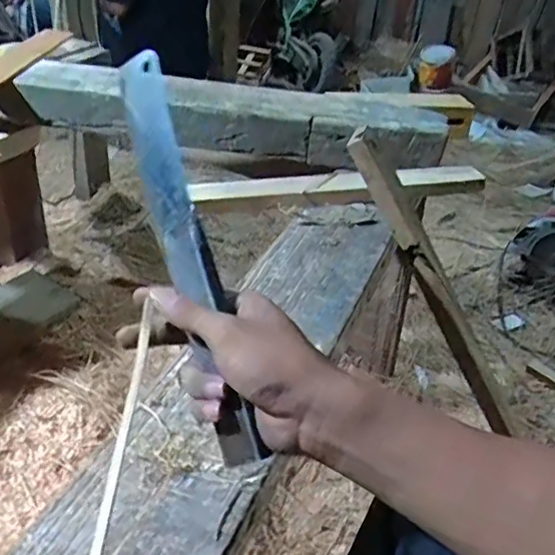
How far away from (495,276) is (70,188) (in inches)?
52.94

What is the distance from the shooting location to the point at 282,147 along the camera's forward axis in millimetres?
899

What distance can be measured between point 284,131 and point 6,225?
866mm

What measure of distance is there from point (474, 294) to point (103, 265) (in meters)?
1.002

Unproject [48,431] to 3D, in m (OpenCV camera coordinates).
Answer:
(-0.362, 0.243, 0.927)

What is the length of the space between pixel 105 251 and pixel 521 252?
3.730 ft

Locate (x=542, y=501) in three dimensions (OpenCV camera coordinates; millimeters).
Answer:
(146, 124, 324)

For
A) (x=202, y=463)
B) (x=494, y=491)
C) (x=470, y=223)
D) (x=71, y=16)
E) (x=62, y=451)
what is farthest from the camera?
(x=470, y=223)

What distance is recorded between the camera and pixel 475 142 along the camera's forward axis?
2560 millimetres

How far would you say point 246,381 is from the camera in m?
0.339

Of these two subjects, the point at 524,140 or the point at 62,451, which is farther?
the point at 524,140

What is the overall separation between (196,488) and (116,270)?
1060 mm

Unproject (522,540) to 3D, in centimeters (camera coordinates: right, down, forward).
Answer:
(13.2, 14.2, 31.6)

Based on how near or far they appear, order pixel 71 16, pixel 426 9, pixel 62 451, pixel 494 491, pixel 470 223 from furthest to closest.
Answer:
pixel 426 9 → pixel 470 223 → pixel 71 16 → pixel 62 451 → pixel 494 491

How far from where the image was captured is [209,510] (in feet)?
1.350

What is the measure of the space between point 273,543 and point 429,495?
2.213 feet

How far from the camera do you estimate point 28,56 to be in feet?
2.974

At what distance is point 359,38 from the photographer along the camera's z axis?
2.700m

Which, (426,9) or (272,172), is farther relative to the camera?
(426,9)

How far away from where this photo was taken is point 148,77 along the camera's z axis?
16.14 inches

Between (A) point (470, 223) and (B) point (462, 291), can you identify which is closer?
(B) point (462, 291)

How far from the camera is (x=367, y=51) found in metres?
2.716

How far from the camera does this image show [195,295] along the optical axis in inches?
15.05
